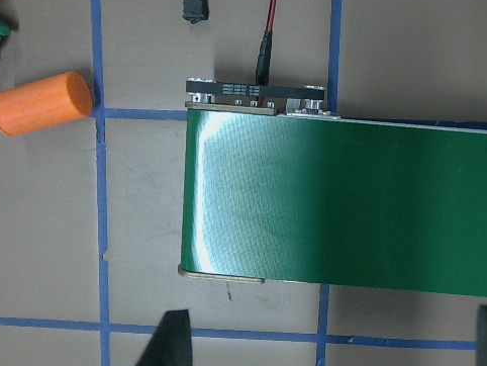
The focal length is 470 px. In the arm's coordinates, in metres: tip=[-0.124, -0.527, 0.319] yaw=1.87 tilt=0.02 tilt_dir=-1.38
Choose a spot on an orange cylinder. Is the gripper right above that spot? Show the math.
Orange cylinder: pixel (59, 99)
Spot straight below the gripper: (316, 182)
Error right in the image: about -0.241 m
Error up in the image: about 0.078 m
Image right, in the arm's axes = (cos(yaw), sin(yaw)) = (cos(1.87), sin(1.87)) = (-0.295, 0.956)
Image up, in the arm's axes = (-sin(yaw), cos(yaw)) = (-0.956, -0.295)
Move = error right * image right + error up * image up = -0.241 * (-0.295, 0.956) + 0.078 * (-0.956, -0.295) = (-0.003, -0.253) m
Goal = tip + move = (-0.124, -0.527) + (-0.003, -0.253) = (-0.127, -0.780) m
Distance to move = sqrt((-0.003)^2 + (-0.253)^2) = 0.253 m
Lined up (within 0.02 m)? 0.253 >= 0.02, so no
